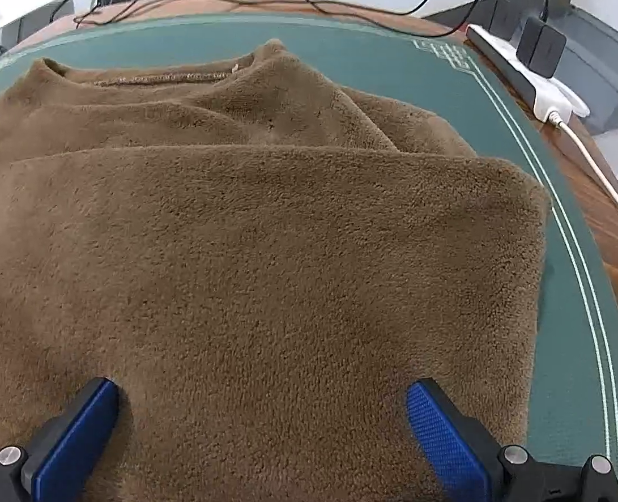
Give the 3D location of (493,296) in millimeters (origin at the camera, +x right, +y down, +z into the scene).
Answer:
(67, 15, 113)

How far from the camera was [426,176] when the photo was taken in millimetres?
126

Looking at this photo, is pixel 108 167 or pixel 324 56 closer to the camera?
pixel 108 167

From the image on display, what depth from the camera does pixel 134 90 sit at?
20.8 cm

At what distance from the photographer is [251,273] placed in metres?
0.11

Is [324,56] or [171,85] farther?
[324,56]

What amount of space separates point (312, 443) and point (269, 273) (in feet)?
0.18

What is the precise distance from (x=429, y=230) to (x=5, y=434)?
173 millimetres

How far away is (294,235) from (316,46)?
27.0 centimetres

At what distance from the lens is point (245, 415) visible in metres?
0.09

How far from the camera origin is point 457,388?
0.10m

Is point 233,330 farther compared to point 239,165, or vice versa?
point 239,165

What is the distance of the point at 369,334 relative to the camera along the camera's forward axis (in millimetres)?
109

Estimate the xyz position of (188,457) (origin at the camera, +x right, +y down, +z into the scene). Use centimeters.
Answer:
(-3.3, 5.9, 8.4)

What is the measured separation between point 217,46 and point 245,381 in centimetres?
31.7

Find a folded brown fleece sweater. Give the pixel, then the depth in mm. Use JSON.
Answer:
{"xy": [212, 279], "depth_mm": 112}

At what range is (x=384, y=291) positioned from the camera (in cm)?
11.5

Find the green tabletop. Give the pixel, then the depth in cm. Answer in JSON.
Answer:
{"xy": [563, 313], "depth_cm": 15.0}

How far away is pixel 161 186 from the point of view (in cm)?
12.5
